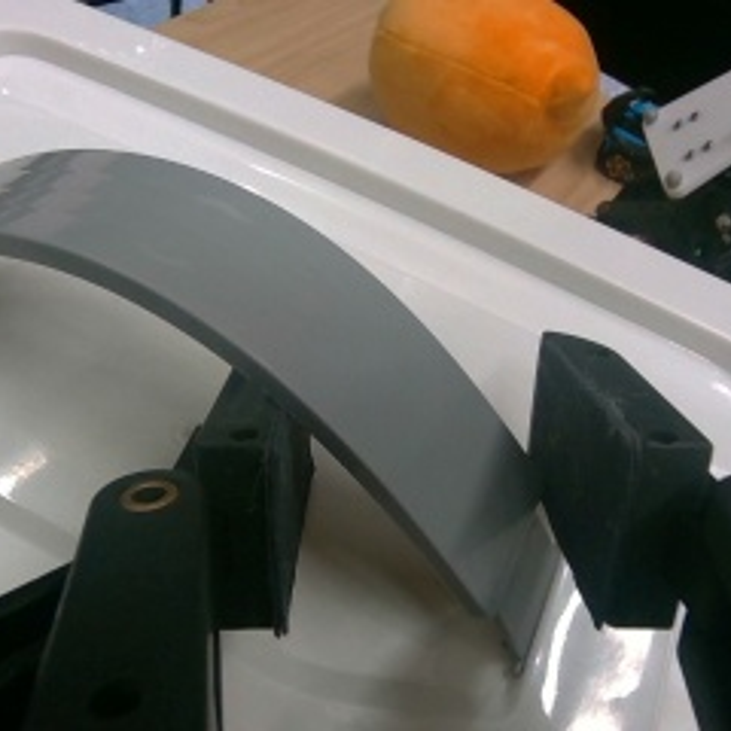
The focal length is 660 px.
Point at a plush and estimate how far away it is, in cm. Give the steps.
Pixel: (485, 68)
Edge pixels: (373, 86), (598, 86)
Apparent span = 598 − 373 = 225 px
True span ≈ 13.6 cm
Distance from the camera = focal length × true span / apparent span = 660 × 13.6 / 225 = 39.9 cm
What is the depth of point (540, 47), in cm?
37.0
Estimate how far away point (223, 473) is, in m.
0.07
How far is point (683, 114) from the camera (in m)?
0.29
